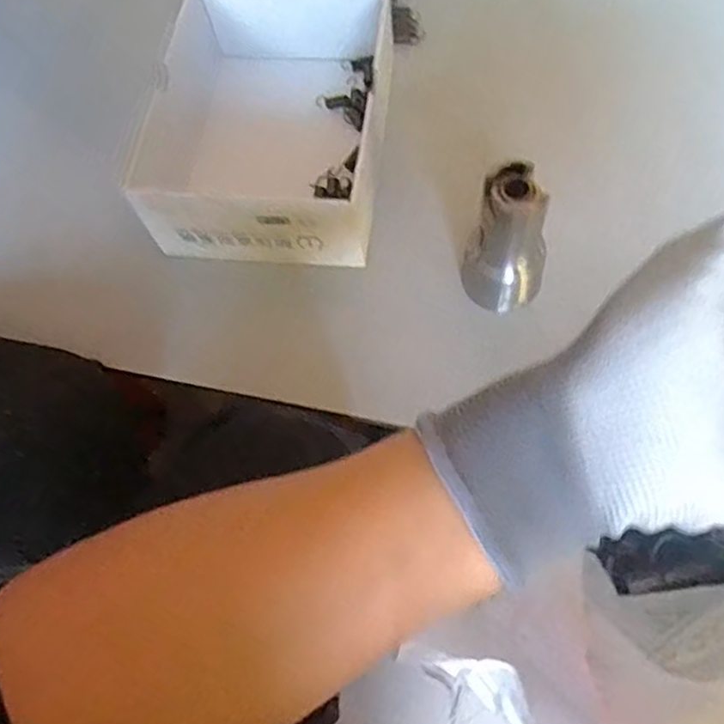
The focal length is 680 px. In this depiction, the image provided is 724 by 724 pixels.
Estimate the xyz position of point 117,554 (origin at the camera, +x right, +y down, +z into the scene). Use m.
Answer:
(-0.089, 0.070, 0.253)

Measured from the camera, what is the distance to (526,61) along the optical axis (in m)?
0.495

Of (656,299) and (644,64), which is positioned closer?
(656,299)

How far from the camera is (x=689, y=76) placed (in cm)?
47.4

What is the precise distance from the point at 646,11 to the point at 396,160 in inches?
8.88

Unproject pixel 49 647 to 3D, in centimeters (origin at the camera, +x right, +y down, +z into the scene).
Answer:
(-10.6, 9.7, 23.7)

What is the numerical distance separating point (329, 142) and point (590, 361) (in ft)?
1.076

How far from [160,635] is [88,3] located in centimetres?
54.7

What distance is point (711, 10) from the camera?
19.26 inches

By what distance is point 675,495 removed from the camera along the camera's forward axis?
0.216 meters

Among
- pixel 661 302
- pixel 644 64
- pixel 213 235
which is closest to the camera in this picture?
pixel 661 302

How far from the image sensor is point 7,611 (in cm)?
24.1

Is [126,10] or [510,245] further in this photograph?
[126,10]

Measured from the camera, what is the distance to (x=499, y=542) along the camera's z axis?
0.217 m

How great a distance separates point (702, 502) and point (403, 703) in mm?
599

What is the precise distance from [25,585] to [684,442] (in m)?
0.229

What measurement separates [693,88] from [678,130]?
0.117 feet

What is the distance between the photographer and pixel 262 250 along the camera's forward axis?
43.4cm

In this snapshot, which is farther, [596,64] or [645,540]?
[645,540]

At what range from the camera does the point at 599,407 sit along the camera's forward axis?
8.31 inches

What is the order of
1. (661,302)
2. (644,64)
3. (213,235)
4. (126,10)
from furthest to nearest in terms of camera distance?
1. (126,10)
2. (644,64)
3. (213,235)
4. (661,302)

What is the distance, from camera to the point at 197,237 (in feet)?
1.412

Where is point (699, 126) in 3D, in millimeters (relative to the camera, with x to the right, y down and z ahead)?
(235, -164, 462)
